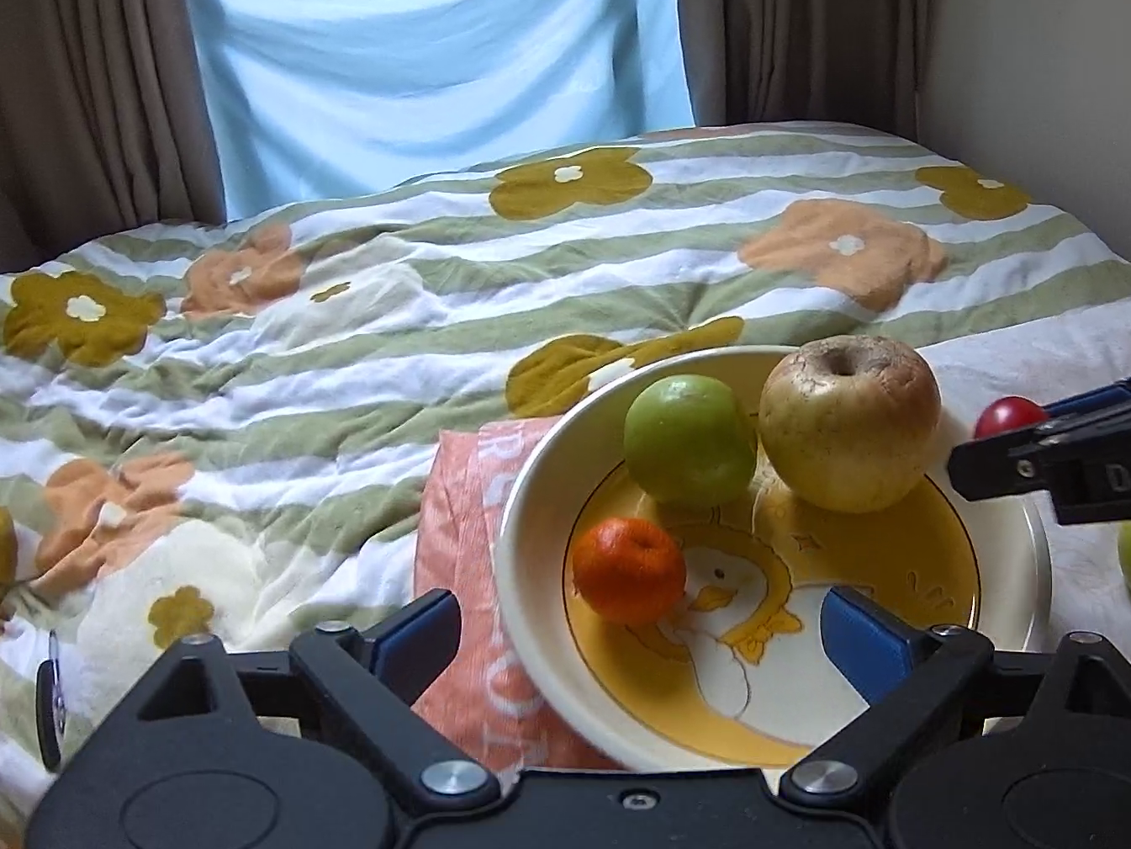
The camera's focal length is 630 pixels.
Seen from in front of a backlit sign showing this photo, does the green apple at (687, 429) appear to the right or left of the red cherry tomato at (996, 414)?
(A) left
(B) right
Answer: A
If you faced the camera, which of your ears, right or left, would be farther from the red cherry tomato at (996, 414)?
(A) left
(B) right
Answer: B
